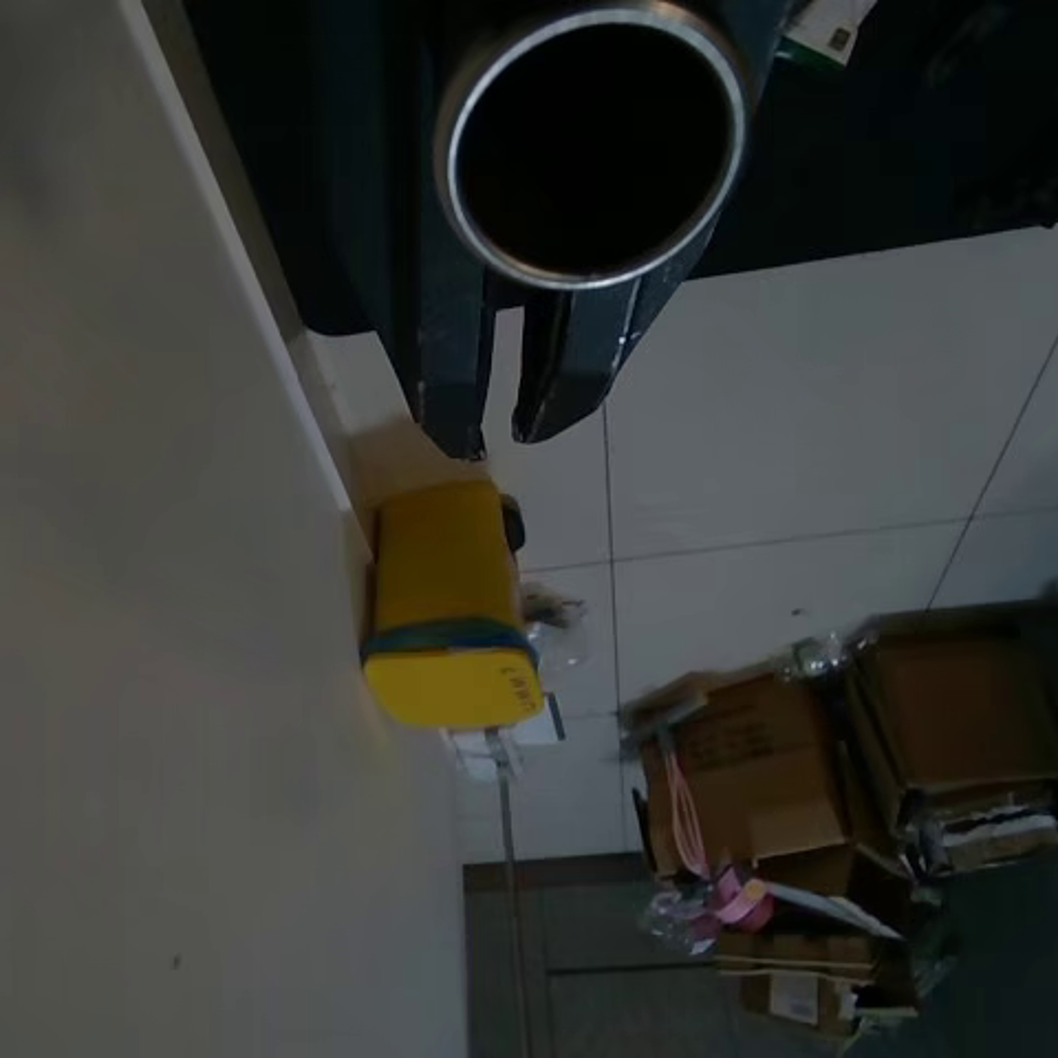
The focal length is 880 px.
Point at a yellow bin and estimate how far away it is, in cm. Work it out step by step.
Pixel: (448, 660)
Opposite edges: (373, 626), (515, 596)
Span in pixels = √((515 − 373)² + (626 − 596)²) = 145 px
True span ≈ 17.9 cm
Distance = focal length × true span / span in pixels = 880 × 17.9 / 145 = 108.6 cm
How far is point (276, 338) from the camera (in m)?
0.90
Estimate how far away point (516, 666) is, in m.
1.04
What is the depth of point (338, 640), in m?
1.00
